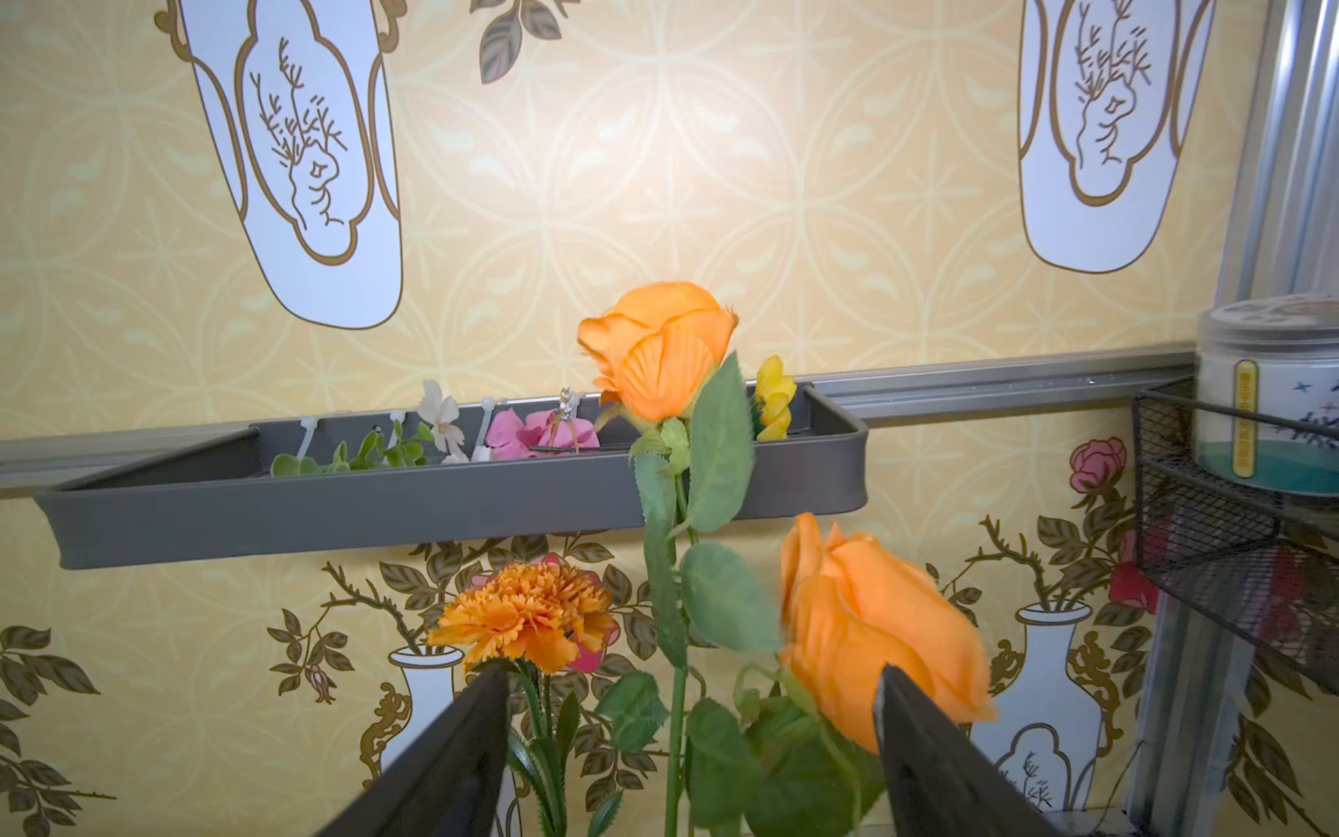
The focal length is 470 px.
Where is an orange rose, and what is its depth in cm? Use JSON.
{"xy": [867, 614], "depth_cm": 13.1}
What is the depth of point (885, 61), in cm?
31.9
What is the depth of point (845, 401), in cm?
35.2
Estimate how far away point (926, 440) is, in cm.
37.7
